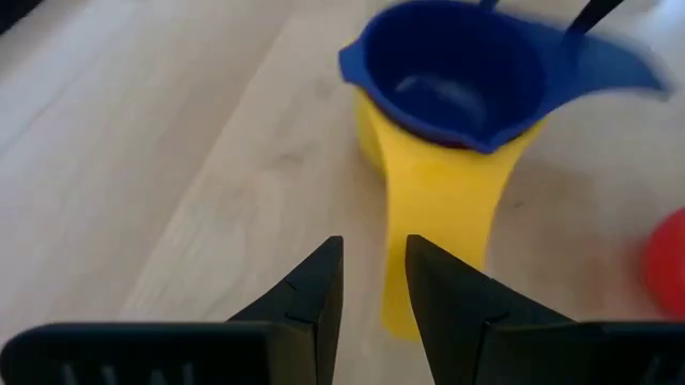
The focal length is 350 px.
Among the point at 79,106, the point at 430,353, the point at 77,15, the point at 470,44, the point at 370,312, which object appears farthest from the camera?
the point at 77,15

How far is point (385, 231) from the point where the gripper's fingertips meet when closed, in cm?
4.8

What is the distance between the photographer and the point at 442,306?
0.076 m

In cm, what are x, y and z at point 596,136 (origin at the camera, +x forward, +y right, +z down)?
(19.1, 14.0, -3.3)

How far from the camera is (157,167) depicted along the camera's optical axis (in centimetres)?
16.9

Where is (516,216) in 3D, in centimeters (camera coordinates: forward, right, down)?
(16.4, 8.1, 1.0)

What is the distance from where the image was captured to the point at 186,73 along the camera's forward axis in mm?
201

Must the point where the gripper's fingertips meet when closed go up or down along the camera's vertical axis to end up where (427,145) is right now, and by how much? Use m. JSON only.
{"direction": "up", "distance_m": 0.037}

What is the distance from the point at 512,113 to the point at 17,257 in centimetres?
22.0

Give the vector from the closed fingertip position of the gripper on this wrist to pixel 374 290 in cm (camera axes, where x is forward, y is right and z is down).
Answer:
(3.4, 0.2, 2.0)

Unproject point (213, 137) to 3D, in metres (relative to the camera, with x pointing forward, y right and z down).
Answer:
(0.179, -0.068, -0.030)

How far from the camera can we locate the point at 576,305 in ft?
0.473

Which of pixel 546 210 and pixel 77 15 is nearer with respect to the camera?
pixel 546 210

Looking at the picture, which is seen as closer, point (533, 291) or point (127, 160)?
point (533, 291)

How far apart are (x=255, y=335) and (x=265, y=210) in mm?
128

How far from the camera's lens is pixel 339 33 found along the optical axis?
0.226m

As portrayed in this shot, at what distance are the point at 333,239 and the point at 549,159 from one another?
13.9cm

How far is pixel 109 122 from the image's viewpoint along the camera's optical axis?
181mm

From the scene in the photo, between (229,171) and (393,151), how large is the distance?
86 mm

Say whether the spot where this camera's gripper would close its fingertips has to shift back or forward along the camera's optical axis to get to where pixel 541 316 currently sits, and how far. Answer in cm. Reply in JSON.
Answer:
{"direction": "back", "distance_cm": 5.0}

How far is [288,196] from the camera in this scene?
0.164 metres

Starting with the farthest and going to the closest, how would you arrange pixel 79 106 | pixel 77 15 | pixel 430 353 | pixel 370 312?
pixel 77 15
pixel 79 106
pixel 370 312
pixel 430 353

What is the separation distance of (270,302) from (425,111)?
0.432ft

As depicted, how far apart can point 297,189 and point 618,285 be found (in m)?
0.149

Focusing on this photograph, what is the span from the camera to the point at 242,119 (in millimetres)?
186

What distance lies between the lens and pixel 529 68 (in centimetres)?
14.4
